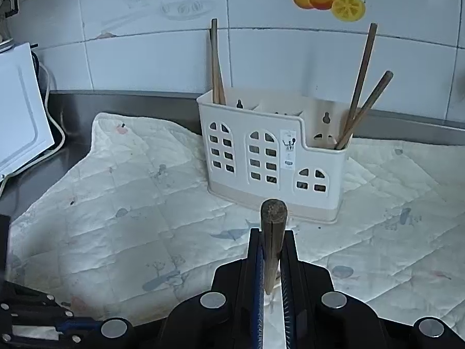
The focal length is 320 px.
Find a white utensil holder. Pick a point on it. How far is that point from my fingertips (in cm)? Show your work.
Where the fingertips would meet: at (269, 247), depth ~ 12.9 cm
White utensil holder: at (269, 145), depth ~ 37.4 cm
Ahead = object depth - fingertip depth = 37.4 - 12.9 = 24.5 cm
Right of the fingertips ~ 0.1 cm
Down from the fingertips ~ -5.4 cm
Distance = sqrt(ahead**2 + right**2 + down**2) = sqrt(24.5**2 + 0.1**2 + (-5.4)**2) = 25.1 cm
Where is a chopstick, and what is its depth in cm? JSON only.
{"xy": [384, 82], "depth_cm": 26.3}
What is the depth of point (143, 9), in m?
0.47
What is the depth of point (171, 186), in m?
0.48
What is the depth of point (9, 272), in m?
0.30
